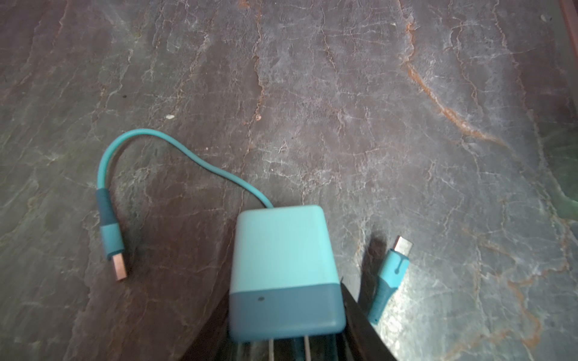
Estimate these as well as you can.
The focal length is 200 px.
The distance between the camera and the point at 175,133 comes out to 14 centimeters.
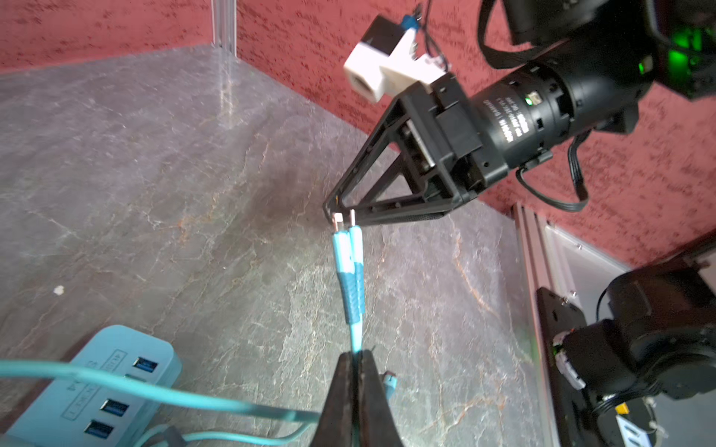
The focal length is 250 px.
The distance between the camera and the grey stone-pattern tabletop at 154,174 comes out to 28 centimeters.
